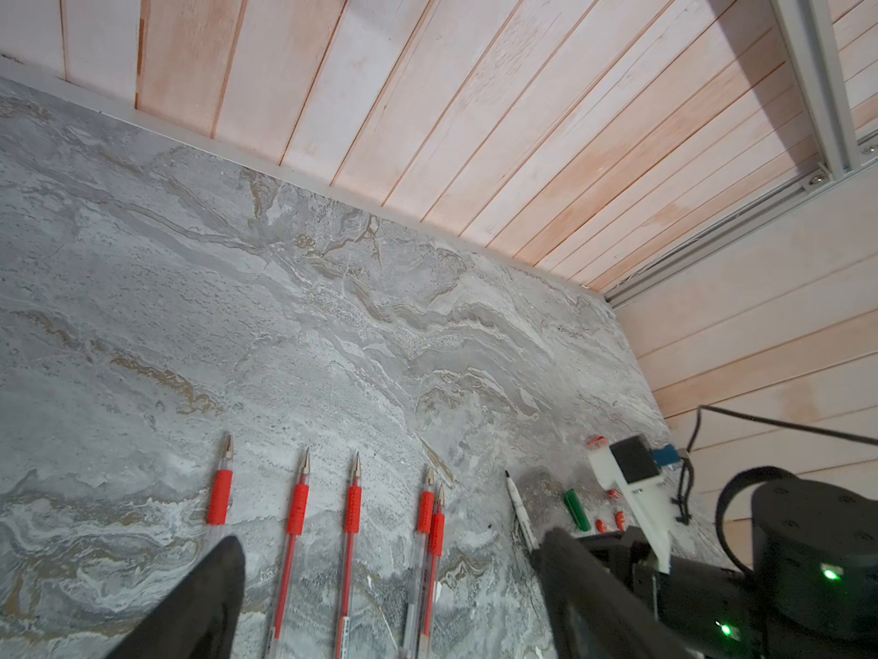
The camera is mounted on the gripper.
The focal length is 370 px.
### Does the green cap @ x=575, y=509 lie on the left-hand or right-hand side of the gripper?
Right

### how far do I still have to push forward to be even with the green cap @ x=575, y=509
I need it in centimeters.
22.4 cm

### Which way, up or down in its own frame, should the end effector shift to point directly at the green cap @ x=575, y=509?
Down

